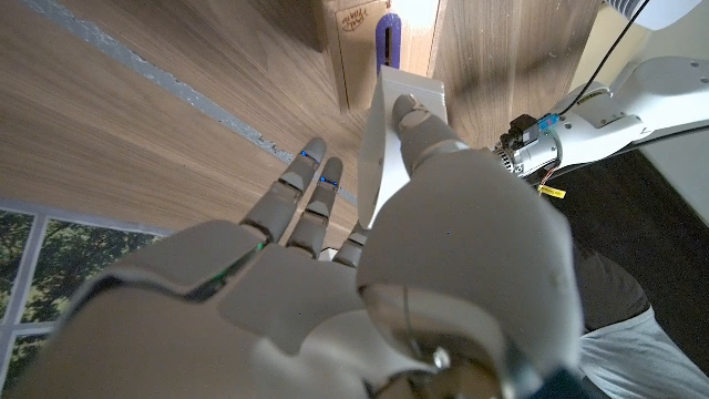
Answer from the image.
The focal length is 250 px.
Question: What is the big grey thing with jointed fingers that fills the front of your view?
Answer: It is a robotic hand.

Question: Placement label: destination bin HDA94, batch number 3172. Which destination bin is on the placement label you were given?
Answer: The destination bin is HDA94.

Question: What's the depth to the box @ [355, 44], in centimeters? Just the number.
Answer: 18.4

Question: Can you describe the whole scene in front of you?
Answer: A grey robotic hand is in the foreground, with a white object by its thumb, over a wood-grain surface. A wooden block with a purple slotted piece is near the top, and a white robot arm with cables is on the right. A window with greenery behind it is at the lower left, and part of a person's clothing shows at the lower right.

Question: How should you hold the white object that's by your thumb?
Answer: Gently but securely, without squeezing too hard.

